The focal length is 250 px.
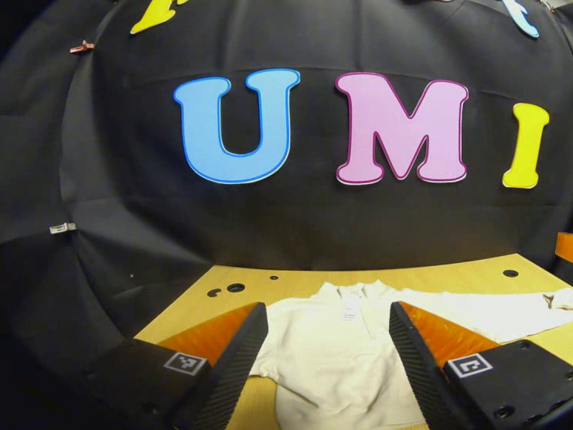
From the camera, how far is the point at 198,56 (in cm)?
51.6

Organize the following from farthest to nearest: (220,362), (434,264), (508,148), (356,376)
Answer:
1. (434,264)
2. (508,148)
3. (356,376)
4. (220,362)

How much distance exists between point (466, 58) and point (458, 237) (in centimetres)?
60.5

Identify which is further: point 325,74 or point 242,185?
point 242,185

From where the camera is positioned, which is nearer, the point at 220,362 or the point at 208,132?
the point at 220,362

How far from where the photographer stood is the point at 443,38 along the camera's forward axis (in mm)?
392

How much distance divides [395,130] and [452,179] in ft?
0.713

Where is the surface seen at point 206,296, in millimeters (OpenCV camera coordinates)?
(-229, 254, 628)

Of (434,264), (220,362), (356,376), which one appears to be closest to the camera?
(220,362)

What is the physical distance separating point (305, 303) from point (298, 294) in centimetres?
6.1

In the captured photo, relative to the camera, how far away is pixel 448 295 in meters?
0.497

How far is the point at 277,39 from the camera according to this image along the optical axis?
481mm

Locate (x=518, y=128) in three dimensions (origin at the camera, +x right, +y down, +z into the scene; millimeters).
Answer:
(649, -274, 429)

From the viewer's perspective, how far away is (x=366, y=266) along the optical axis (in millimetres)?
703

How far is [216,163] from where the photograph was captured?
2.008 feet

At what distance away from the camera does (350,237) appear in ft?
2.175

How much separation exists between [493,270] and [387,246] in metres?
0.374

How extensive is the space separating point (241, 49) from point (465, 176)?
0.710 meters

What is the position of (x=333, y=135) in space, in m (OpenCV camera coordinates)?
(0.107, -0.212, 0.548)

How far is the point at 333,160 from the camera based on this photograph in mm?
572

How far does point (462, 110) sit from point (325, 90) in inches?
14.23

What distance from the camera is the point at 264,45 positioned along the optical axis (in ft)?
1.610

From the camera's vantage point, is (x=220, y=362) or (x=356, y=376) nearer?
(x=220, y=362)
